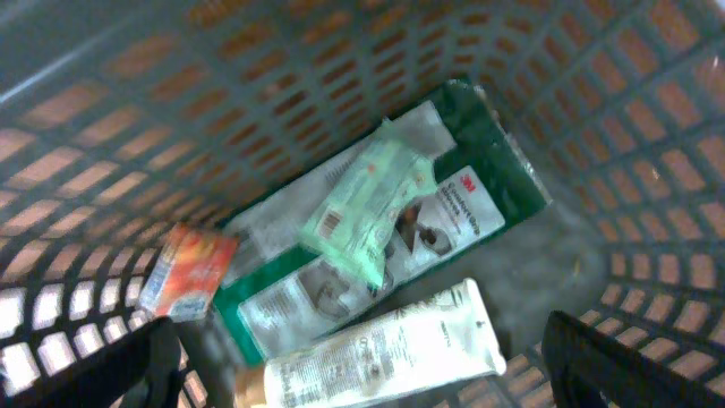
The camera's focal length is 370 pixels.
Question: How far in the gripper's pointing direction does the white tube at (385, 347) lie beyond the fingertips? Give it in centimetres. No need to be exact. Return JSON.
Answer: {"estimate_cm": 15}

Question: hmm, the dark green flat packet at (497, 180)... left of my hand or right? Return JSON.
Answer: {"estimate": "right"}

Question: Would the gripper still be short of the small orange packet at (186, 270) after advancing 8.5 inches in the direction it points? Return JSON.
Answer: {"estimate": false}

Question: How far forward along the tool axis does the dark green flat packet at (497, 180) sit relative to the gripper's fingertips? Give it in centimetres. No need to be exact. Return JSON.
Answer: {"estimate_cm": 23}

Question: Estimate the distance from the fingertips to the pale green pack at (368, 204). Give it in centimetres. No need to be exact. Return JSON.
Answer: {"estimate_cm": 20}

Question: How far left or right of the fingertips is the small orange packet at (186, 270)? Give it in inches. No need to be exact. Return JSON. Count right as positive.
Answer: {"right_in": -5}

